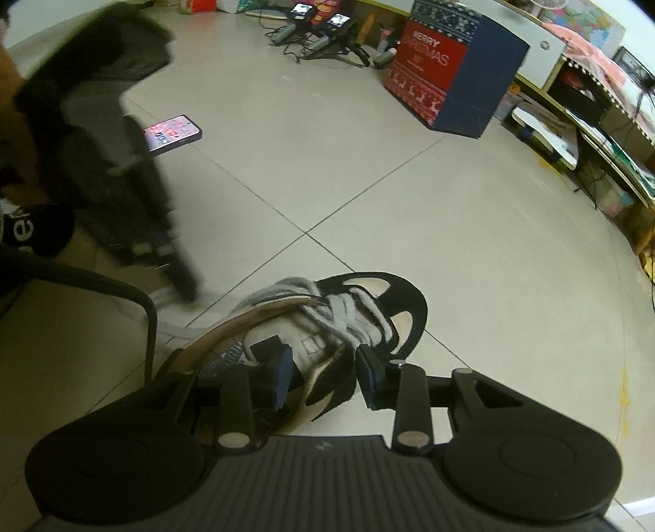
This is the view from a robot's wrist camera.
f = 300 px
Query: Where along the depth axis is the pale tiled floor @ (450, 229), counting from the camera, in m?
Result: 0.412 m
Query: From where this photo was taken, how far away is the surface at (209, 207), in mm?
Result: 335 mm
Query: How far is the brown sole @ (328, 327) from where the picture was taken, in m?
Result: 0.183 m
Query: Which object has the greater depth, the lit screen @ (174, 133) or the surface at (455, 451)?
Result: the lit screen @ (174, 133)
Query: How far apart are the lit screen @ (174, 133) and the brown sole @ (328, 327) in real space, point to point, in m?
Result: 0.408 m
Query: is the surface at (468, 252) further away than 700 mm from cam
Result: no
